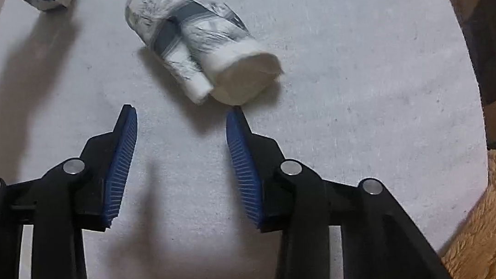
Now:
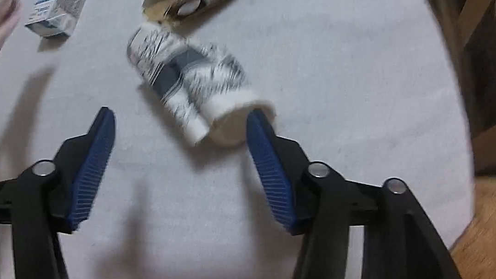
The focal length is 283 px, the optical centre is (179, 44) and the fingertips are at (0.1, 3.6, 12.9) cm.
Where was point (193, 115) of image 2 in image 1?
[194, 72]
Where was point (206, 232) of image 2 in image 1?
[210, 201]
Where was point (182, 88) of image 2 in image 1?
[182, 43]
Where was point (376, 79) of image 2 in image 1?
[382, 35]
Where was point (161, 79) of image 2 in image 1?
[161, 38]
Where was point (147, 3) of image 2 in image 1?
out of view
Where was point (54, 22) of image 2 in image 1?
out of view
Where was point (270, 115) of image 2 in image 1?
[274, 73]
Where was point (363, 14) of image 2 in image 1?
out of view
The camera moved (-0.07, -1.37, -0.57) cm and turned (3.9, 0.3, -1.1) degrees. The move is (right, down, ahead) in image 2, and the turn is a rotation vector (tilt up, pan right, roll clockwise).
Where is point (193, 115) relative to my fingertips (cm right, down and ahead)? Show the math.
In image 1: (194, 72)
Lens distortion: too large to triangulate
Estimated depth ≈ 13.3 cm
Right of the camera = (x - centre x) × depth / focal length = (193 - 179) × 13.3 / 283 = 0.7 cm
Down from the camera = (y - centre y) × depth / focal length = (115 - 44) × 13.3 / 283 = 3.3 cm
From the fingertips = (right, down, depth) - fingertips = (0.7, 3.3, 13.3) - (0.1, 3.6, 12.9) = (0.6, -0.3, 0.4) cm
Between the fingers? yes
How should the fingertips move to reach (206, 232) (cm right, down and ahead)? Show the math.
In image 1: (210, 201)
Lens distortion: too large to triangulate
Estimated depth ≈ 13.4 cm
Right of the camera ≈ 1.5 cm
Down from the camera ≈ 10.6 cm
From the fingertips = (right, down, depth) - fingertips = (1.5, 10.6, 13.4) - (0.1, 3.6, 12.9) = (1.4, 7.0, 0.5) cm
Between the fingers? no
